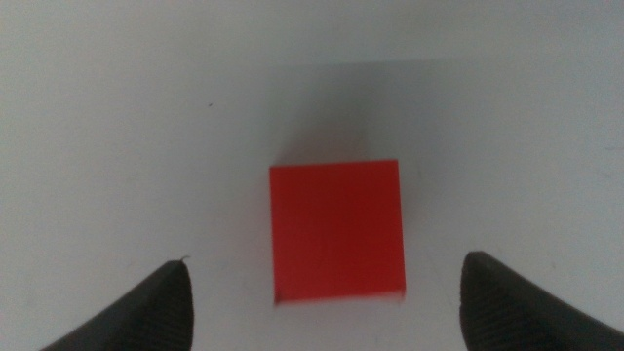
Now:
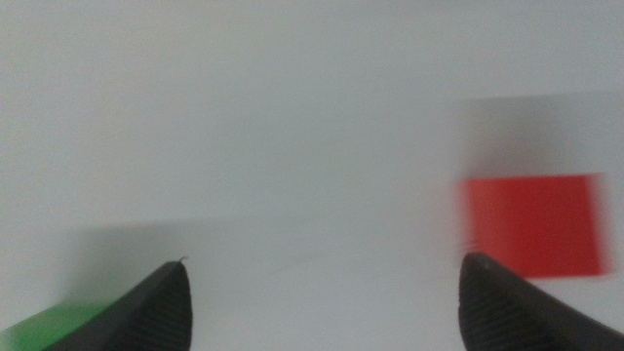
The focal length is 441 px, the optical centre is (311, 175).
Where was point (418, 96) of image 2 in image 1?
hidden
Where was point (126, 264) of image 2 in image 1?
out of view
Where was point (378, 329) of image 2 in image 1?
out of view
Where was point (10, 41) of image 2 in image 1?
out of view
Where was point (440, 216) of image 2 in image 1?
out of view
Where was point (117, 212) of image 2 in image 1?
out of view
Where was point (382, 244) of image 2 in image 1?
out of view
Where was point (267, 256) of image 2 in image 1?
out of view
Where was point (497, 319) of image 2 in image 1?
on the gripper
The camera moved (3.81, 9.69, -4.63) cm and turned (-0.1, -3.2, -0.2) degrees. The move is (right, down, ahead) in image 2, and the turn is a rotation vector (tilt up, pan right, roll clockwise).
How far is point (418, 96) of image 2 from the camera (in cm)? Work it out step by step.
Match in image 1: hidden, so can't triangulate
Depth by eye ~ 26.5 cm
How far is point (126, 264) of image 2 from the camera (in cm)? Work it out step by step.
Match in image 1: out of view, so can't triangulate
Depth by eye ~ 25.8 cm
